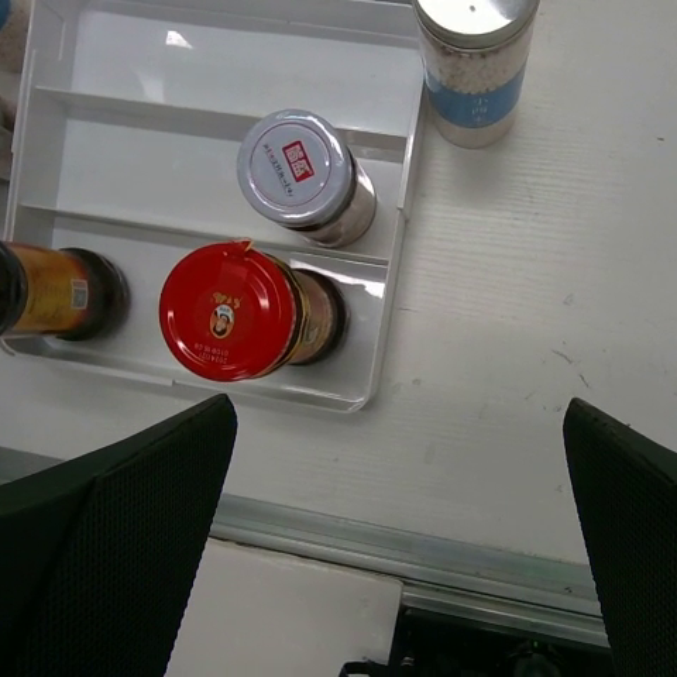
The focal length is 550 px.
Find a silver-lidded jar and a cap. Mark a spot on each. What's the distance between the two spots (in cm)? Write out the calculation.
Silver-lidded jar: at (302, 179), depth ~ 29.5 cm
Cap: at (471, 24), depth ~ 23.9 cm
Difference in the image plane ~ 10.0 cm
Depth difference = 29.5 - 23.9 = 5.6 cm
Distance = sqrt(difference in the image plane**2 + depth difference**2) = sqrt(10.0**2 + 5.6**2) = 11.5 cm
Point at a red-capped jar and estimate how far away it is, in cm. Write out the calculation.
Pixel: (243, 316)
Edge pixels: (242, 241), (261, 376)
Span in the image = sqrt((261 - 242)**2 + (376 - 241)**2) = 136 px
Actual span ~ 6.3 cm
Depth = focal length * actual span / span in the image = 550 * 6.3 / 136 = 25.5 cm
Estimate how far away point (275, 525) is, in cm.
40.6
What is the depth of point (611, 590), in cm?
11.1
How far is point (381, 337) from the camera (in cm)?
37.4
